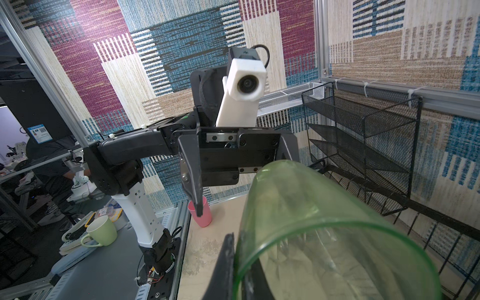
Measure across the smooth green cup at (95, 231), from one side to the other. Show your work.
Physical size ≈ 10.5 cm
Edges: (91, 223), (103, 245)
Size in the image = √((103 − 91)² + (245 − 223)²) = 25 px
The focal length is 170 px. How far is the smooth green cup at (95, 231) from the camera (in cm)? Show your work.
Distance from the camera = focal length × physical size ÷ size in the image = 170 × 10.5 ÷ 25 = 71.4 cm
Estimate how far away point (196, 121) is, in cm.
29.0
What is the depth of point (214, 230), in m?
0.68
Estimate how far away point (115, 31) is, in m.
0.58
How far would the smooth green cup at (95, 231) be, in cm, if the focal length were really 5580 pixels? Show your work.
Distance from the camera = focal length × physical size ÷ size in the image = 5580 × 10.5 ÷ 25 = 2343.6 cm
